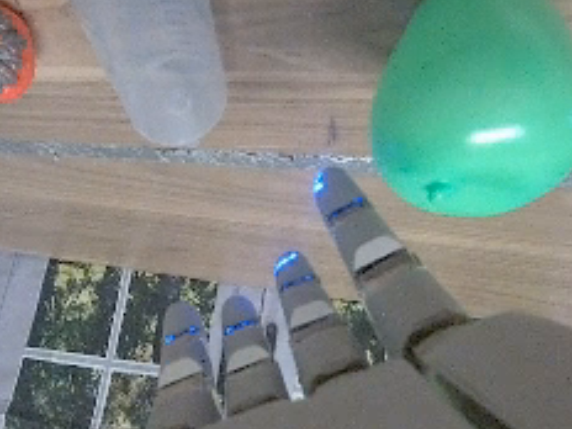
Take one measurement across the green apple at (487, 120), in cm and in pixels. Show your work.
Actual span ~ 7.2 cm
Opposite edges: (416, 6), (536, 199)
Apparent span = sqrt((536 - 416)**2 + (199 - 6)**2) = 227 px
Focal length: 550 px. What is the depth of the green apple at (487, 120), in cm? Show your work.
Distance = focal length * actual span / apparent span = 550 * 7.2 / 227 = 17.4 cm
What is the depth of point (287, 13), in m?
0.229
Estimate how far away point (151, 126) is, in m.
0.237
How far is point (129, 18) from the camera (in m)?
0.181
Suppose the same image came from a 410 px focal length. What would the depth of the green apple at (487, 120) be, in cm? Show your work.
Distance = focal length * actual span / apparent span = 410 * 7.2 / 227 = 13.0 cm
